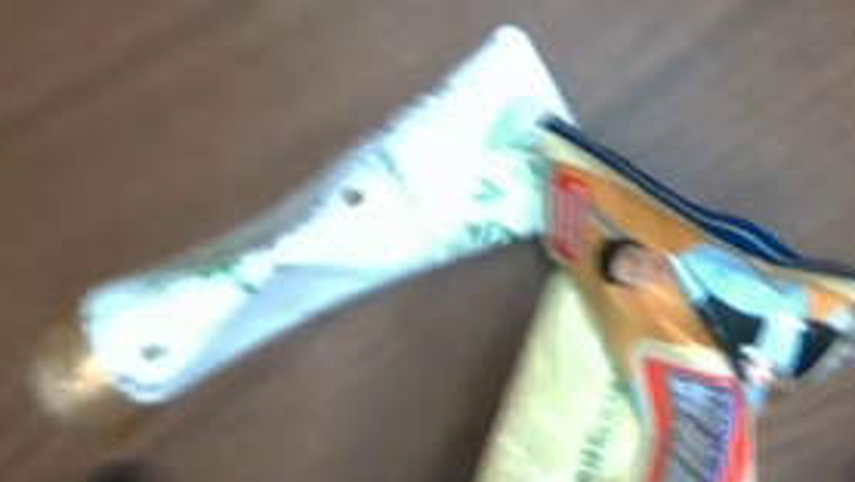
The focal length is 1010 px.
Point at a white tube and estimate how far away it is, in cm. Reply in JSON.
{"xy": [430, 193], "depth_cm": 35.5}
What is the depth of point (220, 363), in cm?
36.9
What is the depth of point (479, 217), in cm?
35.9
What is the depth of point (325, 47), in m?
0.41
